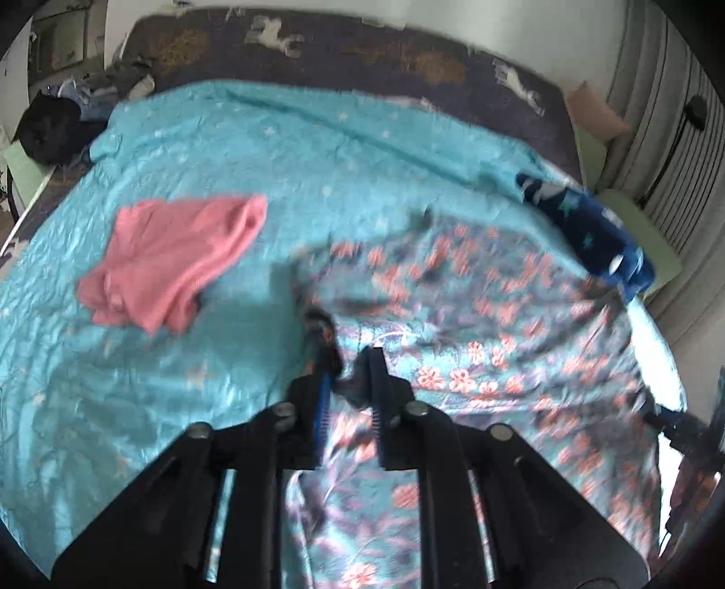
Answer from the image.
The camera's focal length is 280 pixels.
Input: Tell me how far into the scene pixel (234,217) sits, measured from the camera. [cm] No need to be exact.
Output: 26 cm.
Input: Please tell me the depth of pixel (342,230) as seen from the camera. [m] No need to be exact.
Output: 0.29 m.
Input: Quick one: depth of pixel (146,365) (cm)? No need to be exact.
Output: 18 cm.
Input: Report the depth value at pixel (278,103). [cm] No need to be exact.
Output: 60 cm.
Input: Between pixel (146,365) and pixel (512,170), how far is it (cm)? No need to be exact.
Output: 92 cm.
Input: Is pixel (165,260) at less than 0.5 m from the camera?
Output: Yes.
